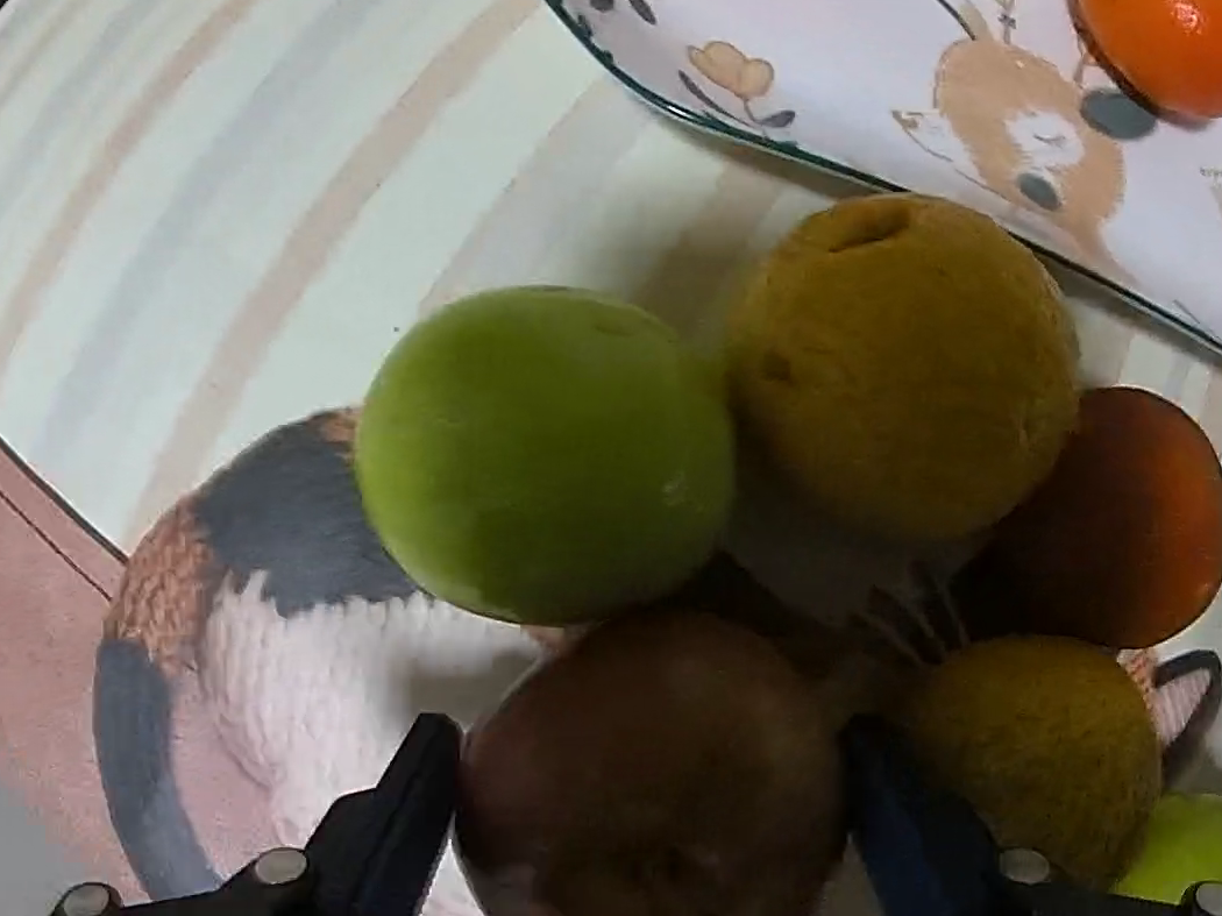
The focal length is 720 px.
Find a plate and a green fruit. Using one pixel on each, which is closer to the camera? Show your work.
Plate: pixel (922, 57), depth ≈ 14.4 cm
Green fruit: pixel (540, 435), depth ≈ 9.0 cm
Compare the depths: 9.0 < 14.4
Answer: green fruit
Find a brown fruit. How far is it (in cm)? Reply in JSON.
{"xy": [651, 793], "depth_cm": 9.1}
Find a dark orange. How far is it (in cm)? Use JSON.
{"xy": [1174, 63], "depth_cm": 12.0}
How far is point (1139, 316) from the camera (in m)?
0.15
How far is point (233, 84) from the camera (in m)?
0.14
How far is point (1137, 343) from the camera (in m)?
0.15
